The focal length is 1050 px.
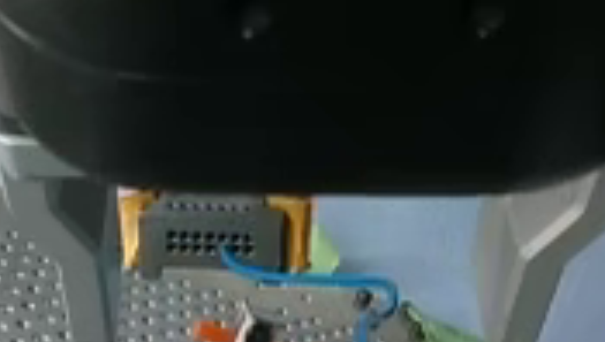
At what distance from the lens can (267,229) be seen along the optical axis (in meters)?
0.325

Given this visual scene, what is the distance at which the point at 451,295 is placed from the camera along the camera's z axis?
750 mm

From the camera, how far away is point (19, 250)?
0.554m

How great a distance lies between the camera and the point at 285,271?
33.4 centimetres

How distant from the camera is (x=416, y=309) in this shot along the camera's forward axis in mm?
692

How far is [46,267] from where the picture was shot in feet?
1.792

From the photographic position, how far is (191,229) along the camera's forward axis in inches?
12.77

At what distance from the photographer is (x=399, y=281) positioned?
75.3 cm
